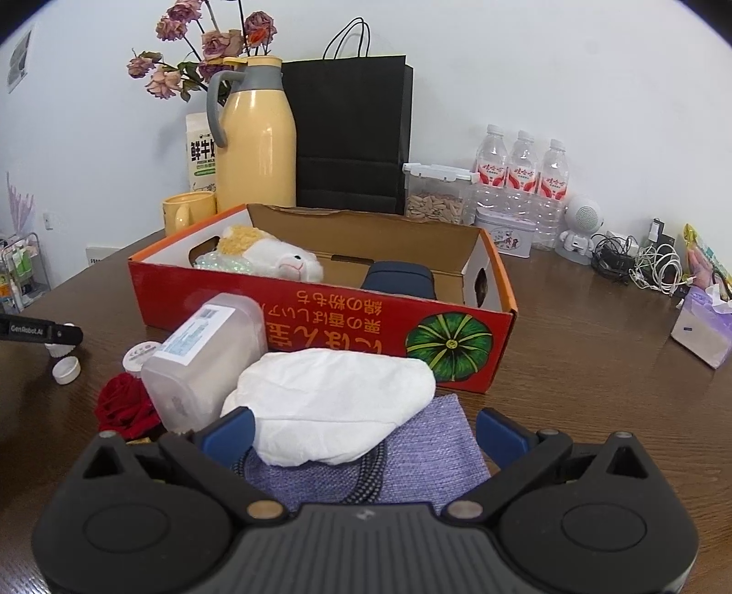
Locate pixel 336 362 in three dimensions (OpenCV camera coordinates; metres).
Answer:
(-0.017, 0.018, 0.194)

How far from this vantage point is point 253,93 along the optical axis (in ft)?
1.367

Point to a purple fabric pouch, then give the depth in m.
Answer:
(425,457), 0.173 m

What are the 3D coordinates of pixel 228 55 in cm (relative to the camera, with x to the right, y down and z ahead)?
(-24.5, -49.0, 42.2)

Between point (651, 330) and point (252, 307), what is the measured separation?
50.6 centimetres

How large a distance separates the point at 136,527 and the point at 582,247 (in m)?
0.744

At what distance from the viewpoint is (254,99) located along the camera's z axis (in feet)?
1.379

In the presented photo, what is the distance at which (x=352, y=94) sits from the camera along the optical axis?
0.499 m

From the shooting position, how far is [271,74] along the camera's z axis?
417 mm

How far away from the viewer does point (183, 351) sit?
167mm

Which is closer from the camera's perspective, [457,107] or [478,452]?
[478,452]

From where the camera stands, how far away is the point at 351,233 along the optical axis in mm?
439

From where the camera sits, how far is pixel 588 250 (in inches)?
22.84

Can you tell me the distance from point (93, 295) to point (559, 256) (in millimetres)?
797

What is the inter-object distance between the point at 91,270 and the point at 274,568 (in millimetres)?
598

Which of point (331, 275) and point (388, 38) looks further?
point (388, 38)

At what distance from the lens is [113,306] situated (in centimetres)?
32.8

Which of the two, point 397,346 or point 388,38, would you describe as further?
point 388,38

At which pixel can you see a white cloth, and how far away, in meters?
[330,397], 0.173 meters
